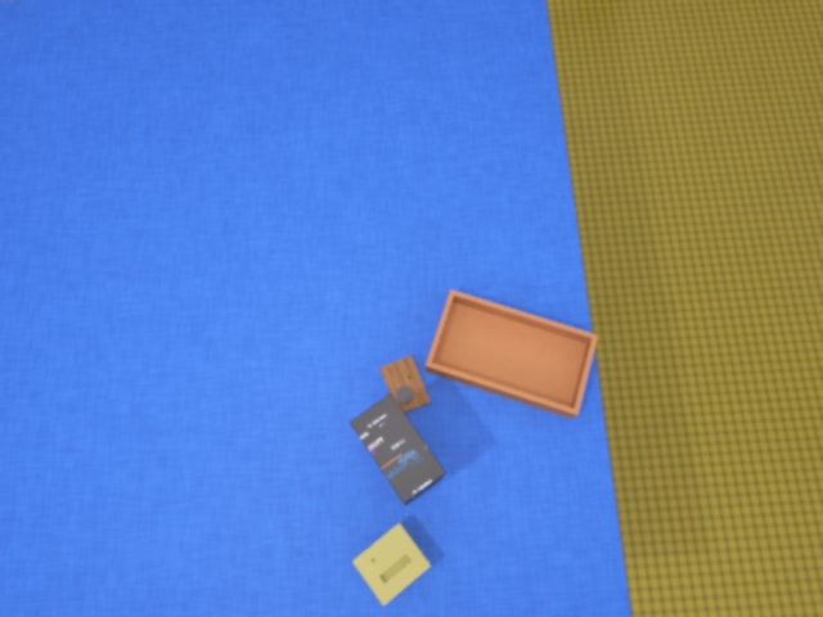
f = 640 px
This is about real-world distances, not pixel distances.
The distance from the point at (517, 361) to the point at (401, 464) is 26.5 cm.
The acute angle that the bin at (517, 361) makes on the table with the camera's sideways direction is 18 degrees.
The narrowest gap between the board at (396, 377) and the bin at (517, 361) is 0.8 cm.
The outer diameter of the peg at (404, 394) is 2.3 cm.
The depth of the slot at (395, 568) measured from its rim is 0.8 cm.
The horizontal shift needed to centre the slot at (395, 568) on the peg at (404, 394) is 20.5 cm.
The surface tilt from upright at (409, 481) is 90 degrees.
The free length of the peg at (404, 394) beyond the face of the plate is 0.6 cm.
